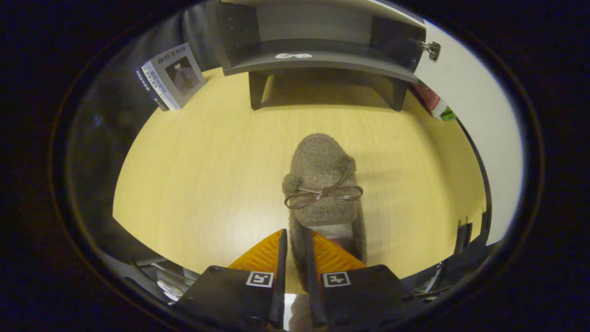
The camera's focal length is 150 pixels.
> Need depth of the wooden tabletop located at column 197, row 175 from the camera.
The wooden tabletop located at column 197, row 175 has a depth from the camera of 22.8 centimeters.
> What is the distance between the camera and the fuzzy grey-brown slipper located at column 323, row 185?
Looking through the camera, the fuzzy grey-brown slipper located at column 323, row 185 is about 14.0 centimeters away.
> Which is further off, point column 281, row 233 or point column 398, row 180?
Between point column 281, row 233 and point column 398, row 180, the one lying at greater depth is point column 398, row 180.
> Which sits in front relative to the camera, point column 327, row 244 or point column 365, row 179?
In this photo, of point column 327, row 244 and point column 365, row 179, the one closer to the camera is point column 327, row 244.
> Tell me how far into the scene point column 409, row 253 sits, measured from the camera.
In camera coordinates, point column 409, row 253 has a depth of 14.7 centimeters.
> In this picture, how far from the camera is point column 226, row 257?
The camera is separated from point column 226, row 257 by 16.9 centimeters.
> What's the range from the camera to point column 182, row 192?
The depth of point column 182, row 192 is 21.6 centimeters.
